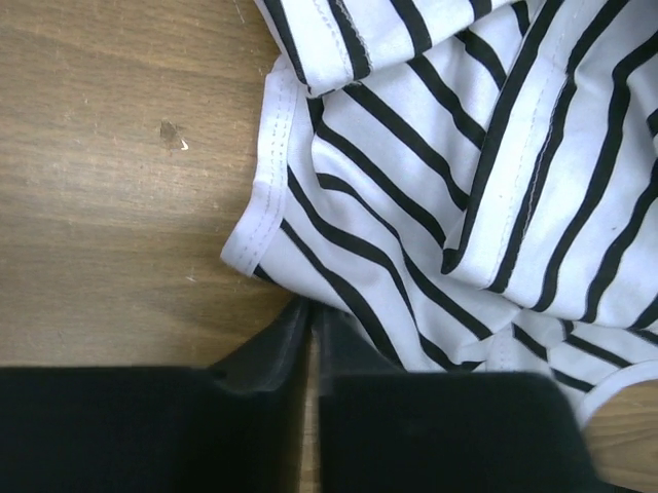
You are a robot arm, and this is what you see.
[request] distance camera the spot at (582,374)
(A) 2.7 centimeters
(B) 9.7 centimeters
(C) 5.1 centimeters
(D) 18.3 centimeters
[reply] (D) 18.3 centimeters
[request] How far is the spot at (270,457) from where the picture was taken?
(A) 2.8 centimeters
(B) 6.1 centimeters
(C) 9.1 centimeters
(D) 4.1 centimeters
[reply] (B) 6.1 centimeters
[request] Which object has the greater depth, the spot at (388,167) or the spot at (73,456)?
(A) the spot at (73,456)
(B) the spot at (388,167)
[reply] (B) the spot at (388,167)
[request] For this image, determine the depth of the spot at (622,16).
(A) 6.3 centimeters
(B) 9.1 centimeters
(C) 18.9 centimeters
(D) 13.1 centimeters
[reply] (D) 13.1 centimeters
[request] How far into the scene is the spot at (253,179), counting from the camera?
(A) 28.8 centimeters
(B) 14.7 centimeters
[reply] (B) 14.7 centimeters
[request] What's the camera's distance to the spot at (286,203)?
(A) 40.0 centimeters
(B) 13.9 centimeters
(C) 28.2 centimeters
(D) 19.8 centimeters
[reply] (B) 13.9 centimeters
